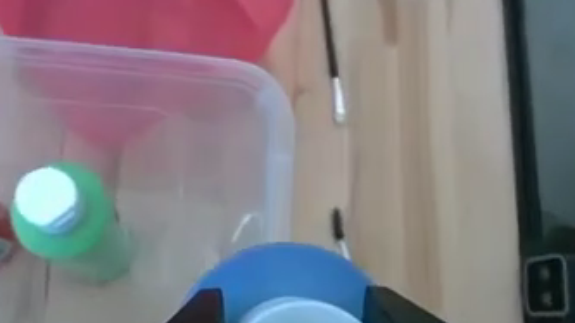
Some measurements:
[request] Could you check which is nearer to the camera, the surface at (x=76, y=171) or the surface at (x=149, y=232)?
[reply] the surface at (x=76, y=171)
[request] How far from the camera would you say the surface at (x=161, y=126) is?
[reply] It's 43.6 cm away.
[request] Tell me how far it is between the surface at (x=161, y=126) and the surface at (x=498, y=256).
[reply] About 28.6 cm, straight-line.
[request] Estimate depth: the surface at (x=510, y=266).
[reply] It's roughly 45.1 cm from the lens.
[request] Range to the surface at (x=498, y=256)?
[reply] Somewhere near 45.2 cm.
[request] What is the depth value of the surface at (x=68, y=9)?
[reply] About 45.2 cm from the camera.
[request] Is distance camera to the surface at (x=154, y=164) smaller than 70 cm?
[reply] Yes.
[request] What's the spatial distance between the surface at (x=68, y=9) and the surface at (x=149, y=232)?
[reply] approx 19.5 cm
